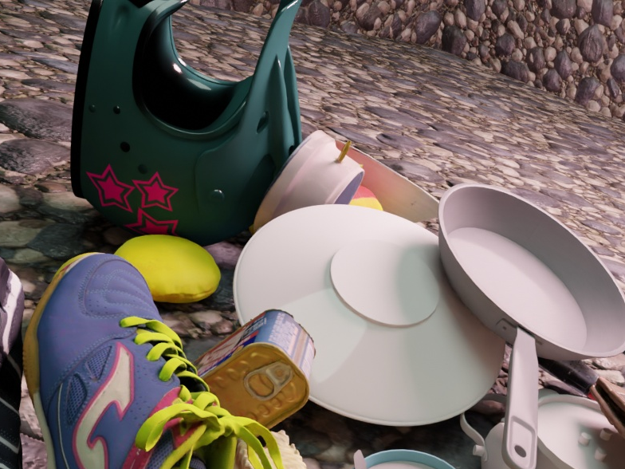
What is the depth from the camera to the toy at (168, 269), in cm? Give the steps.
Edges: (115, 254), (211, 254)
Physical size across the view: about 8.7 cm
Size in the image = 211 - 115 = 96 px
Focal length: about 730 px
Depth = focal length * physical size / size in the image = 730 * 8.7 / 96 = 66.2 cm
